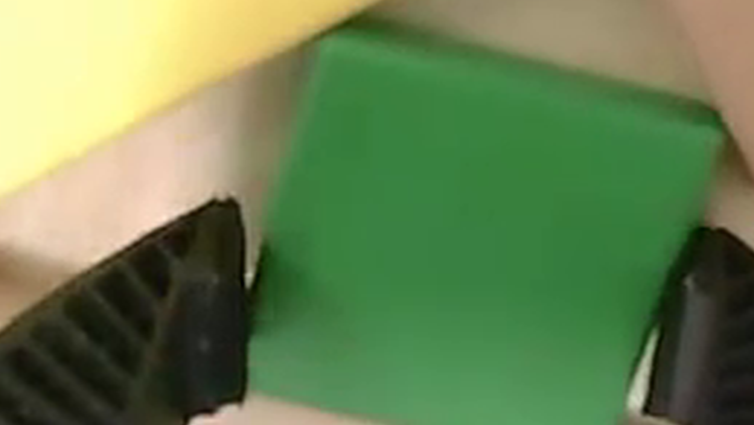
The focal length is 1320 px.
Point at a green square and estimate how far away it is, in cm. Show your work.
Position in the image: (484, 213)
Opposite edges: (273, 195), (660, 293)
Size in pixels = √((660 − 273)² + (293 − 195)²) = 399 px
Physical size ≈ 3.5 cm
Depth = focal length × physical size / size in pixels = 1320 × 3.5 / 399 = 11.6 cm
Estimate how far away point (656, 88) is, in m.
0.12
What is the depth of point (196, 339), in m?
0.11
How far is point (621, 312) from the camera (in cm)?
11.6
